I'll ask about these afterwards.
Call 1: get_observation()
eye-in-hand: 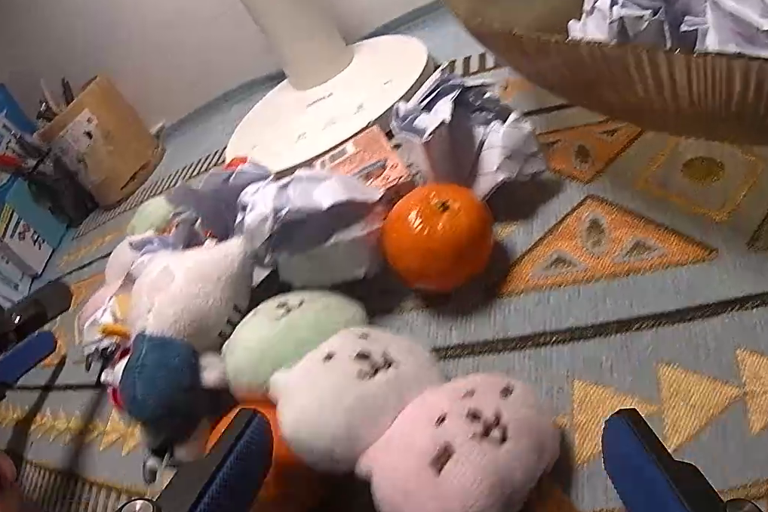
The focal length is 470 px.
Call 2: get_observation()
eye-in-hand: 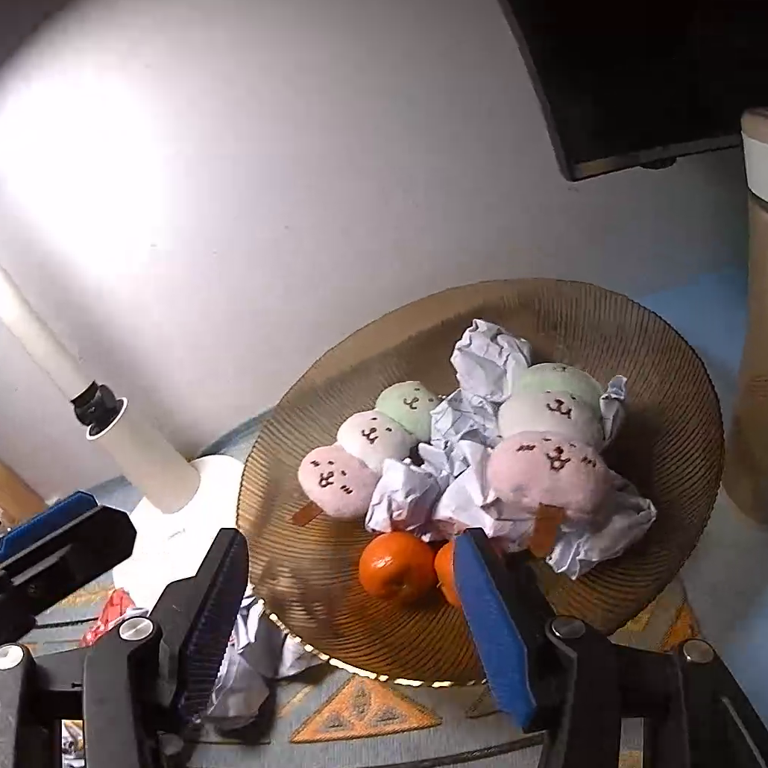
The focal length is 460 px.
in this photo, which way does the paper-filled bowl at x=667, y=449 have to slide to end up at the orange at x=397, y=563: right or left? left
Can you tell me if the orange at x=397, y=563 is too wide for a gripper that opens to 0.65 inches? yes
